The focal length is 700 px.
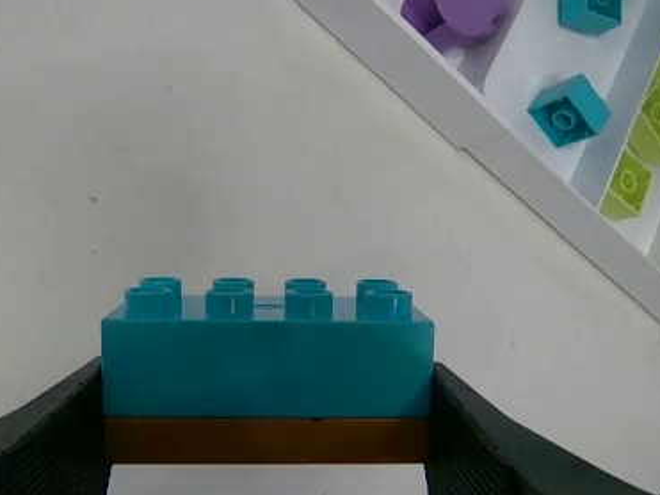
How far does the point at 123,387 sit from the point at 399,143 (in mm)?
275

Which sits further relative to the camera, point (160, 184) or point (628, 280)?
point (628, 280)

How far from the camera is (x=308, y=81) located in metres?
0.358

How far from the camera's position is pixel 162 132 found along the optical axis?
318mm

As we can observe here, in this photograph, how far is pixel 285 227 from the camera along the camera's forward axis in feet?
1.123

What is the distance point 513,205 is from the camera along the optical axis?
1.361 ft

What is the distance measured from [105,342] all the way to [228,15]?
0.818 ft

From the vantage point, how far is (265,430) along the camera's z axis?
0.133 meters

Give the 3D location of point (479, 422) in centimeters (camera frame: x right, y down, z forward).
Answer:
(2.3, 2.7, 10.7)

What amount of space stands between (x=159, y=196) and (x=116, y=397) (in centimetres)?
19.5

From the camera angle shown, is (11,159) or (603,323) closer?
(11,159)

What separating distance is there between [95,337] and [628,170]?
32.6cm

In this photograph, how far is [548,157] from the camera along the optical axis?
16.77 inches

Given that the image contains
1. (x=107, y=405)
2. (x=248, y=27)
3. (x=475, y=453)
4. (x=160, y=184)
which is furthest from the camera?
(x=248, y=27)

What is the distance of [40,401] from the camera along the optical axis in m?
0.114

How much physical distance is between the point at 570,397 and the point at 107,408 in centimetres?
35.1

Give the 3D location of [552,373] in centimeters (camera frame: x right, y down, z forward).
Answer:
(13.2, 7.5, 41.6)

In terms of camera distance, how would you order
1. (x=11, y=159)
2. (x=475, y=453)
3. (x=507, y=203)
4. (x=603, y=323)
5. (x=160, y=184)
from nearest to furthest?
1. (x=475, y=453)
2. (x=11, y=159)
3. (x=160, y=184)
4. (x=507, y=203)
5. (x=603, y=323)

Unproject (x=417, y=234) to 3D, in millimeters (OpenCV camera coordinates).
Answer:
(47, -7, 380)

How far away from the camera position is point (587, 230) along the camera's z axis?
41.2 cm

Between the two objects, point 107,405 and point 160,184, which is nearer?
point 107,405

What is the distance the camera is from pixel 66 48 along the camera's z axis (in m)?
0.302

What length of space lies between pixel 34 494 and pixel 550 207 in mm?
361
